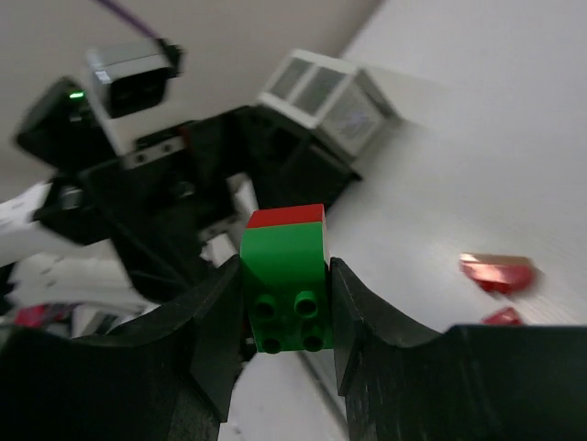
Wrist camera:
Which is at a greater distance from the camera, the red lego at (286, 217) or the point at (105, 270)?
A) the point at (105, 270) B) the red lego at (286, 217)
A
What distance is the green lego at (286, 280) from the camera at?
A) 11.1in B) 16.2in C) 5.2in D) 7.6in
C
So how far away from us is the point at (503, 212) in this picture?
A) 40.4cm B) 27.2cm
A
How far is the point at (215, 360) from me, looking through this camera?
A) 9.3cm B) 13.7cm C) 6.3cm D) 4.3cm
A
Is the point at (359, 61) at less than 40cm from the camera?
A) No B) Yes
A
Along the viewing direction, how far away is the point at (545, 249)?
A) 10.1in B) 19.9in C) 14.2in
C
